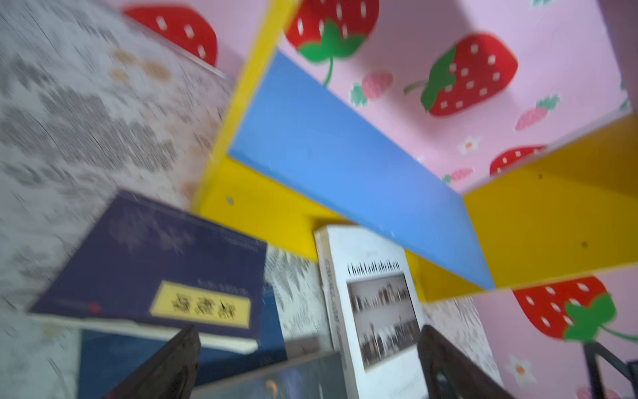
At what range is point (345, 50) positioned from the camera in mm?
435

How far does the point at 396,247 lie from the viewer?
1.393 ft

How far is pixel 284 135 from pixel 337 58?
0.31 m

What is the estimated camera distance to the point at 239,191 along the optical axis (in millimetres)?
334

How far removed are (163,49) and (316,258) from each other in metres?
0.42

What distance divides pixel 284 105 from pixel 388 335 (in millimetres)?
341

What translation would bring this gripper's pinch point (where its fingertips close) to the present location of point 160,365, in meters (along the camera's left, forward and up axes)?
(0.046, -0.025, 0.006)

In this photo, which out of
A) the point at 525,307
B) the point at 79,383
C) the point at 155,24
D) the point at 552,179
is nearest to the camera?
the point at 79,383

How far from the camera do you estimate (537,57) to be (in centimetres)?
44.9

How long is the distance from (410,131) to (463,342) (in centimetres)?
50.4

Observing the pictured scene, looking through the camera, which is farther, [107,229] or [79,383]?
[107,229]

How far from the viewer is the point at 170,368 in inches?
2.89

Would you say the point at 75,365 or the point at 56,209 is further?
the point at 56,209

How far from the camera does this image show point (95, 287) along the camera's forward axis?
0.20 metres

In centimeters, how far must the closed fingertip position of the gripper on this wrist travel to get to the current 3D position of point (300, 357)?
24.2

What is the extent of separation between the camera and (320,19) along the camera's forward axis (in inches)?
15.59

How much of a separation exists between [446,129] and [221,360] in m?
0.67

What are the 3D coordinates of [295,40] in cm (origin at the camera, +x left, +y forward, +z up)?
(2.8, 42.0, 29.9)

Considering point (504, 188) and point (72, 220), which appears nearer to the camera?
point (72, 220)

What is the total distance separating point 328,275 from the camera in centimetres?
34.4

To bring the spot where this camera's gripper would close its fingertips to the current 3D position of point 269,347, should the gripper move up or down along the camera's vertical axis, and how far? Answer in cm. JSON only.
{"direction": "down", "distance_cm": 10.3}

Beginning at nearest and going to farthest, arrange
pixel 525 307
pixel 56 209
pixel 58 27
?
pixel 56 209
pixel 58 27
pixel 525 307

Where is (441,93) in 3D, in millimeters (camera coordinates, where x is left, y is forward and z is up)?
(-300, 507, 248)

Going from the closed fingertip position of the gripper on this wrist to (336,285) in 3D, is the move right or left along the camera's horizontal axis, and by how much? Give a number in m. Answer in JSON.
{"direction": "right", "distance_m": 0.040}

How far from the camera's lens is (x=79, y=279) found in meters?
0.20

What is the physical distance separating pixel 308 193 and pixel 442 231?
26.0cm

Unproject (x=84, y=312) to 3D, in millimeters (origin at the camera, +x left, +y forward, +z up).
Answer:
(190, 187, -80)
